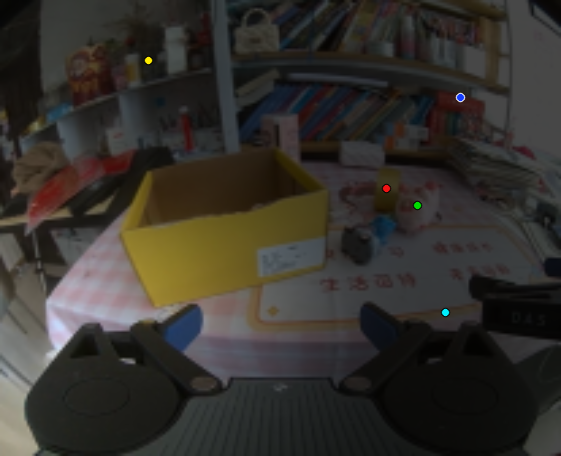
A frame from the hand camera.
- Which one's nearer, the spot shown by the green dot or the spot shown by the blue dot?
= spot shown by the green dot
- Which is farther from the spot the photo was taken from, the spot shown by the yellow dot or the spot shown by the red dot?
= spot shown by the yellow dot
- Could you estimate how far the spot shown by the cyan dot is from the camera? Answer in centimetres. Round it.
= 27
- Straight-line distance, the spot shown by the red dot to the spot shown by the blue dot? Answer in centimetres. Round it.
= 63
